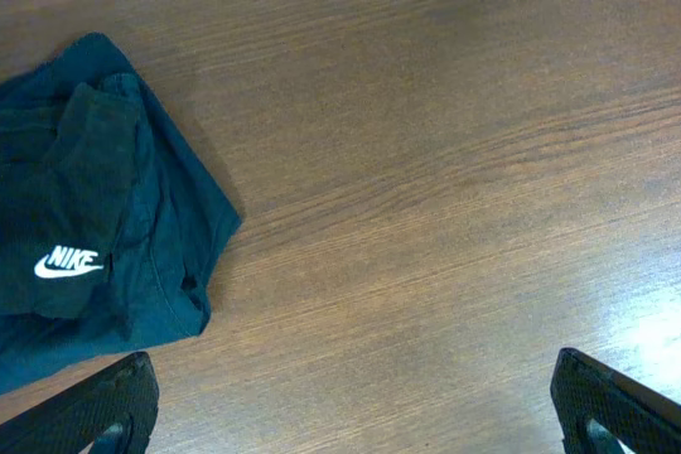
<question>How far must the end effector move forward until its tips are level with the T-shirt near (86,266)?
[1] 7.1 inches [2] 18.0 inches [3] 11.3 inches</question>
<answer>[1]</answer>
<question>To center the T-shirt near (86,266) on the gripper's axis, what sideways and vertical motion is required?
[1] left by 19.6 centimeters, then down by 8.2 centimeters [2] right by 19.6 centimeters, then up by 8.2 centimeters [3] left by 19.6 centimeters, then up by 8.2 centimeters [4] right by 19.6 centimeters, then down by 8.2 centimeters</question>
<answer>[1]</answer>
